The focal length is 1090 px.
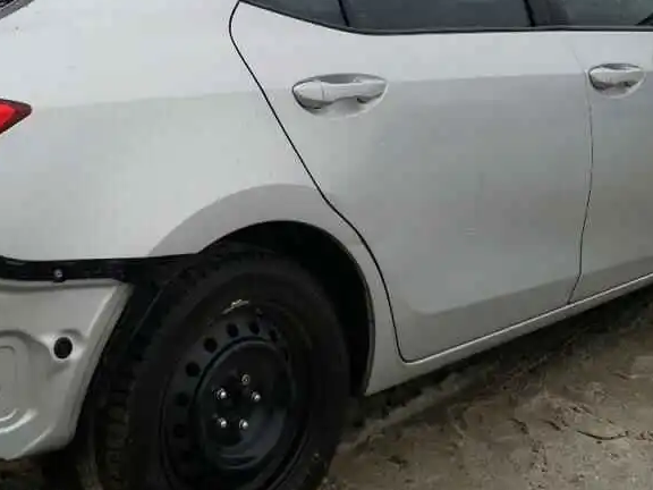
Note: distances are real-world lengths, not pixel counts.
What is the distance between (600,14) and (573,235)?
70 cm

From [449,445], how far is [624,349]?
3.40ft

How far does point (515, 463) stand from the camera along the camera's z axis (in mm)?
3184

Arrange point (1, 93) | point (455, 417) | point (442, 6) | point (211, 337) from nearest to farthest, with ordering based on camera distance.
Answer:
1. point (1, 93)
2. point (211, 337)
3. point (442, 6)
4. point (455, 417)

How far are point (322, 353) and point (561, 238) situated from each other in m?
0.94

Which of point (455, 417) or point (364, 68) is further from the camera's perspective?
point (455, 417)

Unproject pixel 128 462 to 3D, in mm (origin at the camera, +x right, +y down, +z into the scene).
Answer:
(-413, 452, 2269)

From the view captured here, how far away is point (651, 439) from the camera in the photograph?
132 inches

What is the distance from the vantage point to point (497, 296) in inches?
120

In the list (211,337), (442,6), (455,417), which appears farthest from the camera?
(455,417)

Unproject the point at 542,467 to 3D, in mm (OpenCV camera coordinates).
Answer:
(595, 619, 3169)

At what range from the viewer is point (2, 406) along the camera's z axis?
2.08 m

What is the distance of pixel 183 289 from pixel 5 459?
491mm

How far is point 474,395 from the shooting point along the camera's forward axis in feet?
11.8

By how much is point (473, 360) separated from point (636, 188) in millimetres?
817

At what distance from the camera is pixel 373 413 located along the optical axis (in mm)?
3433

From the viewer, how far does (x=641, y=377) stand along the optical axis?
3.78 meters

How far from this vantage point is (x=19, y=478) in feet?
9.59

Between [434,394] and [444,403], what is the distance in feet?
0.20

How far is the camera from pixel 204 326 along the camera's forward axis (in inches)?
91.6

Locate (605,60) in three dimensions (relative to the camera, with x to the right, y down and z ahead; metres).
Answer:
(0.81, -0.54, 3.27)

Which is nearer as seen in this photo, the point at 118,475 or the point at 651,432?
the point at 118,475
